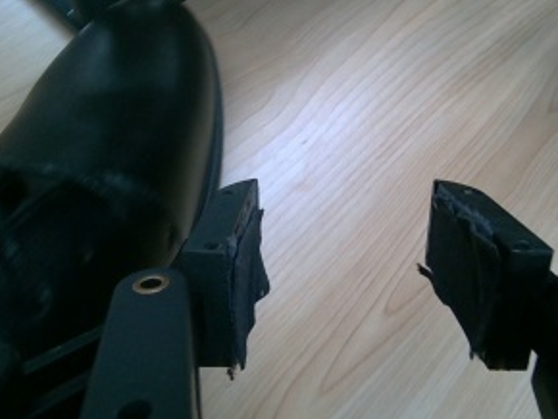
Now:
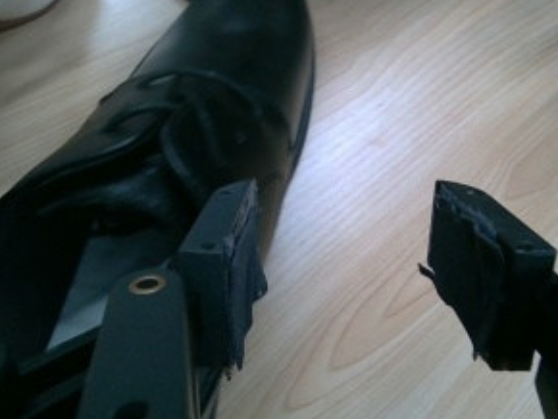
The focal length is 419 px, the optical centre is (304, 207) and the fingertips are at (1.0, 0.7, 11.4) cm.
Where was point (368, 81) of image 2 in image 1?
[290, 115]
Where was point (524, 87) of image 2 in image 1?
[462, 105]
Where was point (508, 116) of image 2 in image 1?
[447, 140]
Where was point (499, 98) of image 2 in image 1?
[436, 121]
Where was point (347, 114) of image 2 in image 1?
[267, 156]
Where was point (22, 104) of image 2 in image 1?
out of view
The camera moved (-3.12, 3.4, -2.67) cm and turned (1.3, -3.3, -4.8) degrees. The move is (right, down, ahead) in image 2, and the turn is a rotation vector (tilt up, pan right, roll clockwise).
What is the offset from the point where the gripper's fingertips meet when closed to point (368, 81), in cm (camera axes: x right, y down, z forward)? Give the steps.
Match in image 1: (290, 115)
Lens distortion: small
With the camera's turn undone = (290, 115) rotated by (-1.3, 3.3, 4.8) degrees = (321, 125)
Shift in x = 321 - 368 = -47 px
Pixels from centre = 321 - 304 = 17 px
Depth = (focal length * move right - pixels from centre * move ahead) / shift = (419 * (-3.12) - 17 * (-2.67)) / (-47) = (-1307.28 - (-45.39)) / (-47) = -1261.89 / (-47) = 26.8 cm
Right of the camera = (x - centre x) * depth / focal length = (368 - 304) * 26.8 / 419 = 4.1 cm
Down from the camera = (y - centre y) * depth / focal length = (81 - 207) * 26.8 / 419 = -8.1 cm
Offset = (right, down, depth) - fingertips = (4.1, -8.1, 26.8) - (1.0, 0.7, 11.4) = (3.1, -8.8, 15.4) cm
Is that point where the fingertips would close? no
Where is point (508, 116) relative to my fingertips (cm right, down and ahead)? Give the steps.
Match in image 1: (447, 140)
Lens distortion: small
With the camera's turn undone = (447, 140) rotated by (-1.3, 3.3, 4.8) degrees = (479, 162)
Shift in y = 162 - 116 = 46 px
Pixels from centre = 162 - 207 = -45 px
Depth = (focal length * move down - pixels from centre * move ahead) / shift = (419 * 3.4 - (-45) * (-2.67)) / 46 = (1424.6 - 120.15) / 46 = 1304.45 / 46 = 28.4 cm
Right of the camera = (x - centre x) * depth / focal length = (508 - 304) * 28.4 / 419 = 13.8 cm
Down from the camera = (y - centre y) * depth / focal length = (116 - 207) * 28.4 / 419 = -6.2 cm
Offset = (right, down, depth) - fingertips = (13.8, -6.2, 28.4) - (1.0, 0.7, 11.4) = (12.8, -6.9, 17.0) cm
Is that point where the fingertips would close? no
